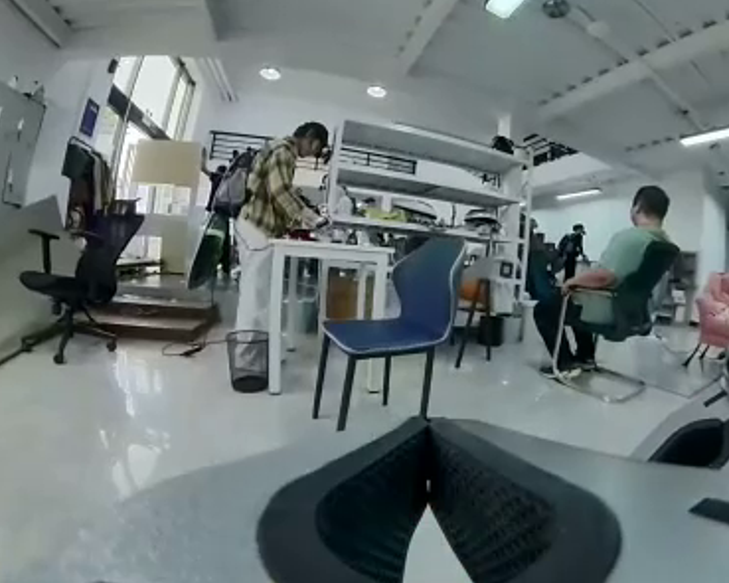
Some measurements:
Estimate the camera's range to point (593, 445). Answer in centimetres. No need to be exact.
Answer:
94 cm.
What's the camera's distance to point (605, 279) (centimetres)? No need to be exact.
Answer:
124 cm.
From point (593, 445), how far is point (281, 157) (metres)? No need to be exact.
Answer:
2.07 m.
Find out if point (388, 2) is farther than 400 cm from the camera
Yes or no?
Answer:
No.
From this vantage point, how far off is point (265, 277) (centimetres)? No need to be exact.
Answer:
162 cm.
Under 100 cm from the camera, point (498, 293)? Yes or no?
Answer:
No.
